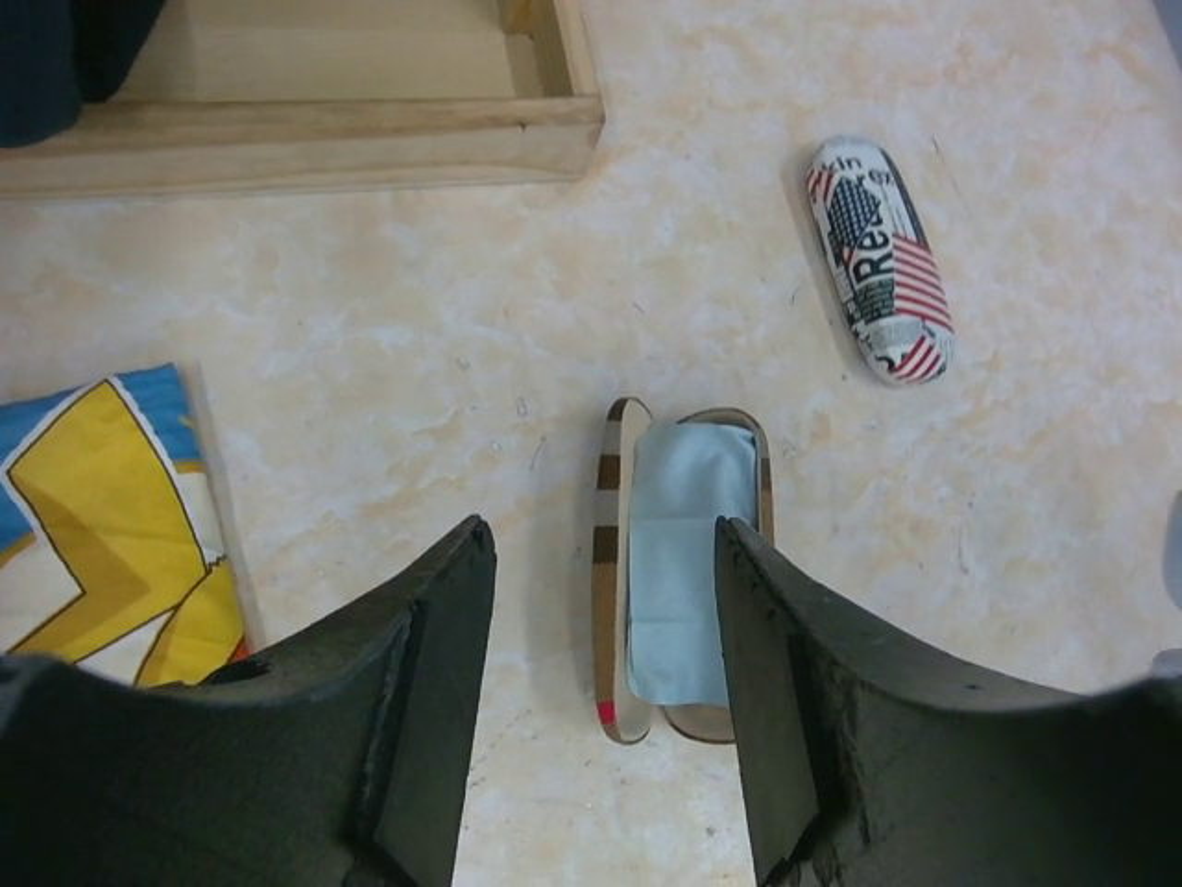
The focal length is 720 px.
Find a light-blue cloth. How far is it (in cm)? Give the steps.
Position in the image: (695, 479)
Endpoints: (675, 704), (701, 424)
Size in the image = √((701 − 675)² + (704 − 424)²) = 281 px
Real size ≈ 13.5 cm
Distance from the camera = focal length × real size / size in the image = 720 × 13.5 / 281 = 34.6 cm
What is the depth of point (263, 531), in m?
0.332
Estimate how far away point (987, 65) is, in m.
0.535
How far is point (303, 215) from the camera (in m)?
0.374
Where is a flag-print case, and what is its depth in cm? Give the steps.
Position in the image: (876, 248)
Endpoints: (840, 138), (921, 381)
Size in the image = √((921 − 840)² + (381 − 138)²) = 256 px
Real size ≈ 15.5 cm
Distance from the camera = focal length × real size / size in the image = 720 × 15.5 / 256 = 43.6 cm
